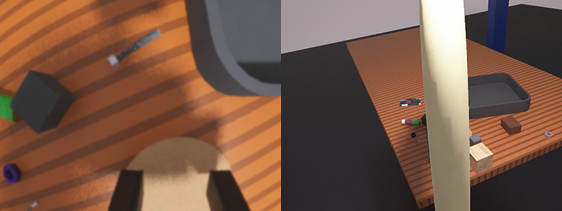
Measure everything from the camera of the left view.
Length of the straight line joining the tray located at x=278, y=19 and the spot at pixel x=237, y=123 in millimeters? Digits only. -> 101
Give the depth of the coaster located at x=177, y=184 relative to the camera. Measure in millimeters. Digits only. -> 138
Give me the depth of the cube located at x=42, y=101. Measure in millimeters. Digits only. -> 113
